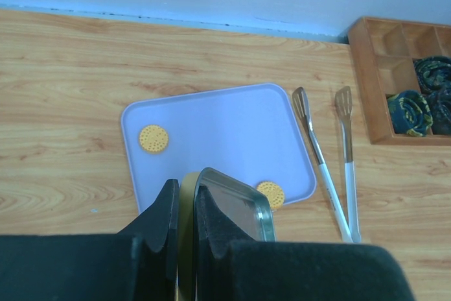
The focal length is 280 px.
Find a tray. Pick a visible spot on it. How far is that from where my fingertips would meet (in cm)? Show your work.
Where the fingertips would meet: at (188, 190), depth: about 14.9 cm
Tray: at (231, 128), depth: about 49.4 cm
Ahead = object depth - fingertip depth = 49.4 - 14.9 = 34.5 cm
Right of the fingertips: about 7.5 cm
Down from the fingertips: about -6.6 cm
Distance = sqrt(ahead^2 + right^2 + down^2) = sqrt(34.5^2 + 7.5^2 + (-6.6)^2) = 35.9 cm
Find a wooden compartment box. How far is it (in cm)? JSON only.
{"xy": [389, 42], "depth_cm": 60.4}
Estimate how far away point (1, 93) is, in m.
0.444
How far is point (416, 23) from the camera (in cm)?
58.9
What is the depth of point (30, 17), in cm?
48.9
